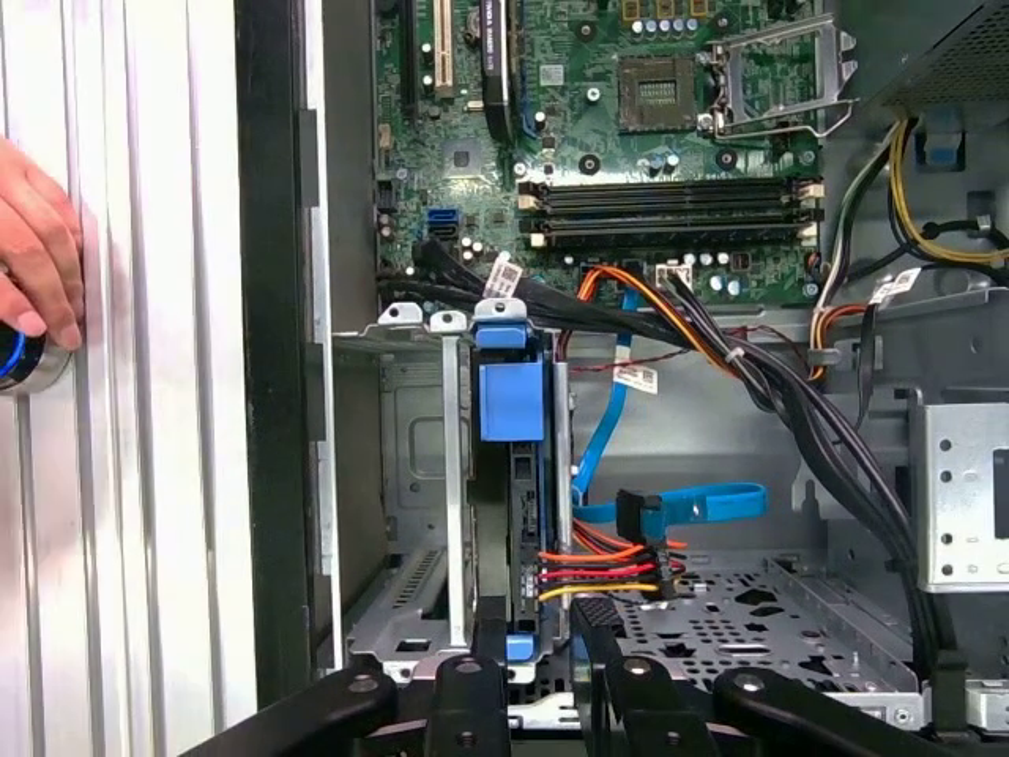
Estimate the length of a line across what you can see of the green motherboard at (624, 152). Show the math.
Physical size ≈ 24.5 cm
Edges: (377, 152), (819, 152)
Apparent size = 819 - 377 = 442 px
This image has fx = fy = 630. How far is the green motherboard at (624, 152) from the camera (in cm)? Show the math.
Depth = focal length * physical size / apparent size = 630 * 24.5 / 442 = 34.9 cm
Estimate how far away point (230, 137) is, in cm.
38.0
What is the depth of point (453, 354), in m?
0.215
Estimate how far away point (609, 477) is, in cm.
36.7
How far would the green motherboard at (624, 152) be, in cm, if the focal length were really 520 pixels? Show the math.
Depth = focal length * physical size / apparent size = 520 * 24.5 / 442 = 28.8 cm
